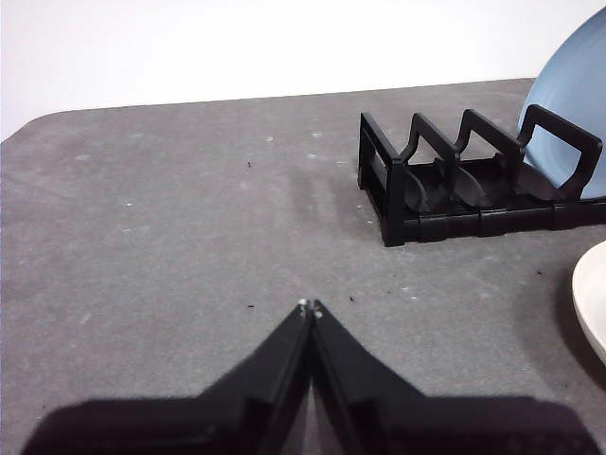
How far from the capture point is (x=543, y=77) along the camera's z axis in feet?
1.49

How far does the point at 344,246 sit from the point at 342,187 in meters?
0.11

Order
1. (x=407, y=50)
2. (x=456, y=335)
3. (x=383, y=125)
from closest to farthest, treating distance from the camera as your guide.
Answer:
(x=456, y=335) → (x=383, y=125) → (x=407, y=50)

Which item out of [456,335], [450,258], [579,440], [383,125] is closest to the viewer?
[579,440]

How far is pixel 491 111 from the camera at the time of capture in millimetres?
639

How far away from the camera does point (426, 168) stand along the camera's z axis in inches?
17.16

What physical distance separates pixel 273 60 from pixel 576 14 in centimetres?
52.7

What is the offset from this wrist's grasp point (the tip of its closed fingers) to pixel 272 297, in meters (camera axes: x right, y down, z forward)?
(-0.029, 0.020, 0.188)

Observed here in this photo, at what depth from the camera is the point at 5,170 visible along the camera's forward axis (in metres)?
0.51

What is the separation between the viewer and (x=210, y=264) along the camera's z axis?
1.132ft

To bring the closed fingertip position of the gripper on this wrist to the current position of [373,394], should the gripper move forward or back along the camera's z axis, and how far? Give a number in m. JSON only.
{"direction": "back", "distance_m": 0.046}

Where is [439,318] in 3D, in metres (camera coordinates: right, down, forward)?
(0.087, 0.060, 0.290)

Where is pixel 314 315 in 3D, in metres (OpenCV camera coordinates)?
(0.001, 0.024, 0.117)

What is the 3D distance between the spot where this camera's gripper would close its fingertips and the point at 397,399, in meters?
0.07

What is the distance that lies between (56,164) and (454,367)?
49.9cm

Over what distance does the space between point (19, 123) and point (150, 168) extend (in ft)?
1.22

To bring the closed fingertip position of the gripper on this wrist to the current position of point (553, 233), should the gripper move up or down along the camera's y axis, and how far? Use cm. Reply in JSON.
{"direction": "up", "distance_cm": 2.5}

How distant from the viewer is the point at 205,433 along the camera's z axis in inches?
2.03

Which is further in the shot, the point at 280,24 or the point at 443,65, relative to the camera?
the point at 443,65

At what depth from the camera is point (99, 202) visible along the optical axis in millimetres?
438

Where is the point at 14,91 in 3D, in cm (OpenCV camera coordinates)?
(-47.1, -21.8, 68.7)

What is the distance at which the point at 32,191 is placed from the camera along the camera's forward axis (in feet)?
1.51

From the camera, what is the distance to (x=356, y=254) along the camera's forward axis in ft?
1.16

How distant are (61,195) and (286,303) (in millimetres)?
298

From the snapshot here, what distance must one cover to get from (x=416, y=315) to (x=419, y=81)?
23.13 inches

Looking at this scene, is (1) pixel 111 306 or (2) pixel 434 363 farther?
(1) pixel 111 306

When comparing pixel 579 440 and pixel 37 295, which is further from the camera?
pixel 37 295
